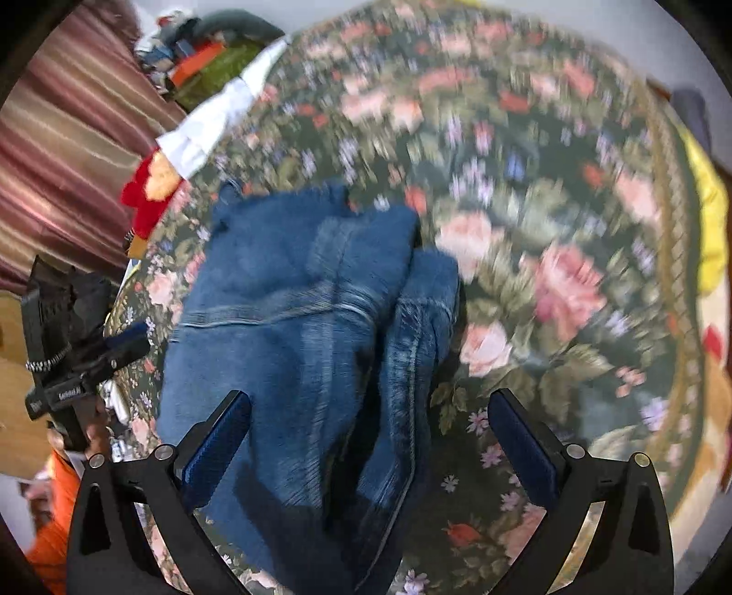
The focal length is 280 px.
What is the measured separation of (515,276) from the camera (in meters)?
0.148

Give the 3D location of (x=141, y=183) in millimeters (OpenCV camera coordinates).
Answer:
(-532, -292, 448)

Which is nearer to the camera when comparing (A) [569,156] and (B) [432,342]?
(B) [432,342]

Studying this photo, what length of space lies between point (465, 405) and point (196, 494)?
14.3cm

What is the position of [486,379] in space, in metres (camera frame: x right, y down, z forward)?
(0.070, 0.042, 0.152)

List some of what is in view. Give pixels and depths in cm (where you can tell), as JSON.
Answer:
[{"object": "white cloth", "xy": [215, 124], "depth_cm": 44.2}, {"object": "red plush toy", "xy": [153, 192], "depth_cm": 44.0}, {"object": "striped curtain", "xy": [60, 151]}, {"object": "yellow sheet", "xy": [709, 215]}]

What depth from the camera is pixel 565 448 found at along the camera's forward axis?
0.206 ft

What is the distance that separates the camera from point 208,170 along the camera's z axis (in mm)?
351

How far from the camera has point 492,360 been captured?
155 mm

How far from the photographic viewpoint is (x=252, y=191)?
1.067 feet

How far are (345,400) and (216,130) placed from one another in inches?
24.09

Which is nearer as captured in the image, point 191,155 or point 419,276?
point 419,276

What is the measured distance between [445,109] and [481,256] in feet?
0.409

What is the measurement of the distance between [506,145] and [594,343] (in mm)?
142

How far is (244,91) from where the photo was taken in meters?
0.451

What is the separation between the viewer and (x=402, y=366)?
0.396 ft

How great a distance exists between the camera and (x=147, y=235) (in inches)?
17.98

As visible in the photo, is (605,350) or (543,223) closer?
(605,350)
